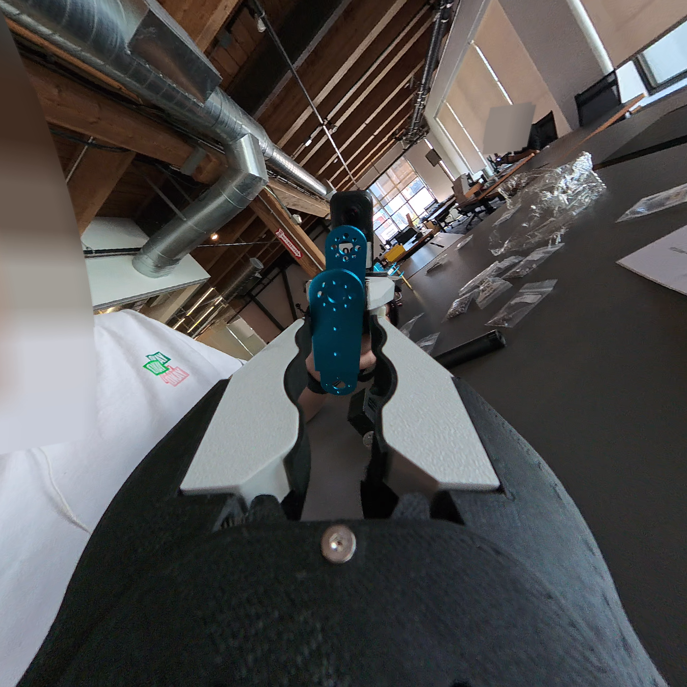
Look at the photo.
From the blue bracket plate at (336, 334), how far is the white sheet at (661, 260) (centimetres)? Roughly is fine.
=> 24 centimetres
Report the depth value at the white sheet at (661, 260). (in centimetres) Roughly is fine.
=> 20 centimetres
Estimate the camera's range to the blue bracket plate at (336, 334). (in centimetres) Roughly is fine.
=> 15 centimetres
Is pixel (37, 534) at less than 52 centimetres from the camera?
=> Yes
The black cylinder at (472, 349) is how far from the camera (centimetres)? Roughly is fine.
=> 26 centimetres
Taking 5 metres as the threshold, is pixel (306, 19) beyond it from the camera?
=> No
